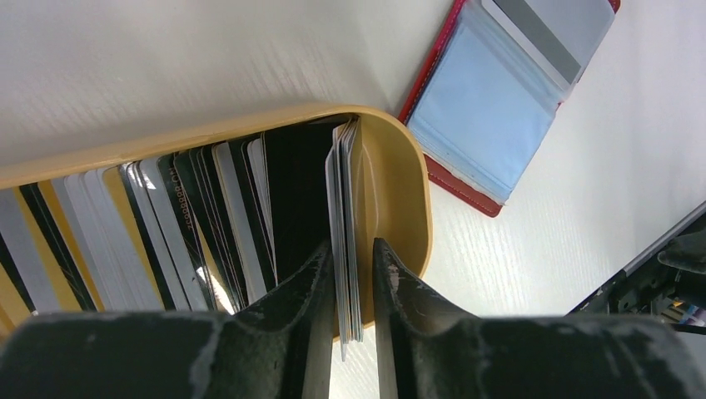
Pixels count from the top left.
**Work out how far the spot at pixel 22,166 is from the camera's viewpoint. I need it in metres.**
It's about 0.130 m away.

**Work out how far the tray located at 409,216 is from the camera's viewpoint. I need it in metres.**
It's about 0.172 m away.

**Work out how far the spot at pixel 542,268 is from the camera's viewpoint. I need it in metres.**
It's about 0.282 m away.

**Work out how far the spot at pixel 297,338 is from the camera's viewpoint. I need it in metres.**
It's about 0.053 m away.

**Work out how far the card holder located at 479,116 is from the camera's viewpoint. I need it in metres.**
It's about 0.199 m away.

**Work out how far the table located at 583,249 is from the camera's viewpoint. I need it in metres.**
It's about 0.299 m away.

